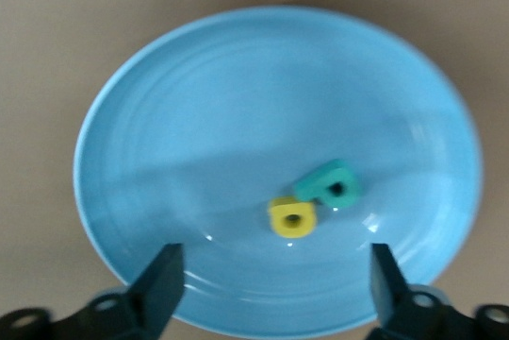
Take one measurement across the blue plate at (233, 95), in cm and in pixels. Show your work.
Physical span ≈ 19.1 cm
Edges: (73, 173), (482, 173)
Span in pixels = 482 - 73 = 409 px
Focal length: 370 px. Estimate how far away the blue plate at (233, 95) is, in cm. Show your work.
Distance from the camera = focal length · physical span / span in pixels = 370 · 19.1 / 409 = 17.3 cm
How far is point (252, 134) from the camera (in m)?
0.184
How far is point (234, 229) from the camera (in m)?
0.208
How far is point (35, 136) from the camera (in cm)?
18.5
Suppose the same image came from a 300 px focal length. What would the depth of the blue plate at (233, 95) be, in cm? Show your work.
Distance from the camera = focal length · physical span / span in pixels = 300 · 19.1 / 409 = 14.0 cm
